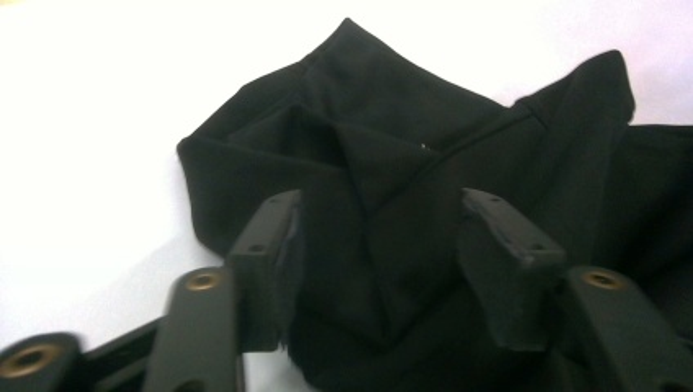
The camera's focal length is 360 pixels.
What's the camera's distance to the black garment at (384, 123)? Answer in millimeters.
~195mm

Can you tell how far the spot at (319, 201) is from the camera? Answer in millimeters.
~167mm

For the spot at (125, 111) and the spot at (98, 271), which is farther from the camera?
the spot at (125, 111)

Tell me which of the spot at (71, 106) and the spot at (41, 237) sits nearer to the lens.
the spot at (41, 237)

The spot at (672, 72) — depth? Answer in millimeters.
~270mm

